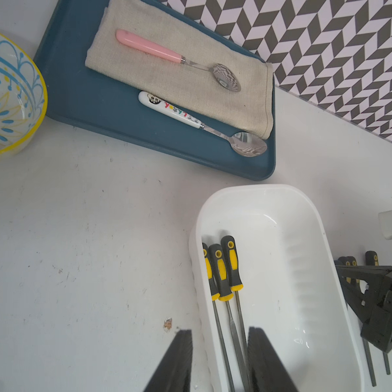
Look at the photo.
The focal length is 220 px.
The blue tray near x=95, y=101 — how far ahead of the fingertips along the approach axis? 9.5 in forward.
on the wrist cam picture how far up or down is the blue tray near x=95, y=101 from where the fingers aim 2.9 in up in the tool frame.
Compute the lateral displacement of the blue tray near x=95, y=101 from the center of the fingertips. Approximately 5.4 in left.
